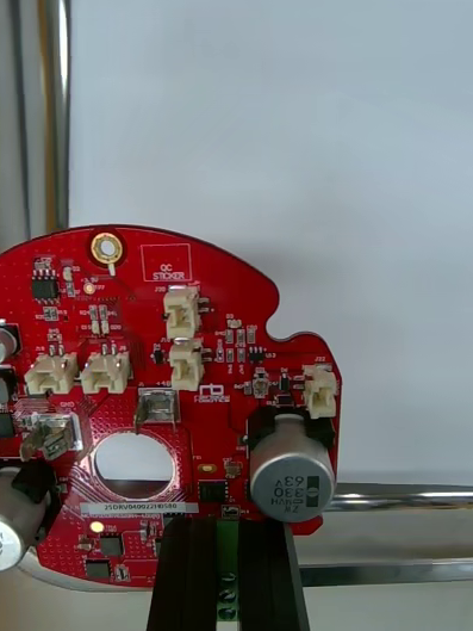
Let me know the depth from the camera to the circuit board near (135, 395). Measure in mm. 99
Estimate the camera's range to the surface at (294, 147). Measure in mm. 153
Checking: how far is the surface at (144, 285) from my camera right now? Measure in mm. 92
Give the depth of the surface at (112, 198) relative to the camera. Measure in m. 0.151
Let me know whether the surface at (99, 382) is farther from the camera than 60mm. Yes.
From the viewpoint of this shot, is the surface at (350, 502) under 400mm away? Yes.
